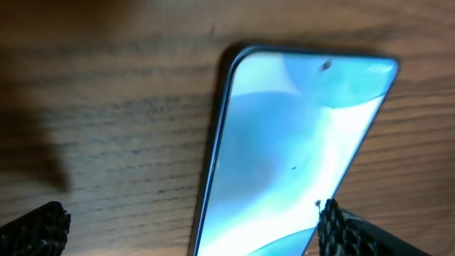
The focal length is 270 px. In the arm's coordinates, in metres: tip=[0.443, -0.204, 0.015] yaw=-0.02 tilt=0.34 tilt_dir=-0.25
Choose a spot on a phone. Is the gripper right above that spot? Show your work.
Phone: at (300, 99)
Going straight down, the gripper lands at: (177, 176)
Gap right in the image ≈ 0.045 m
Gap up in the image ≈ 0.035 m
Image right, in the arm's axes = (cos(yaw), sin(yaw)) = (cos(-0.02), sin(-0.02)) = (1.000, -0.020)
Image up, in the arm's axes = (-sin(yaw), cos(yaw)) = (0.020, 1.000)
Move = gap right · image right + gap up · image up = 0.045 · (1.000, -0.020) + 0.035 · (0.020, 1.000) = (0.046, 0.034) m
Goal = tip + move = (0.443, -0.204) + (0.046, 0.034) = (0.489, -0.170) m
Distance to move = √(0.046² + 0.034²) = 0.057 m
Lined up (within 0.02 m)? 0.057 ≥ 0.02, so no
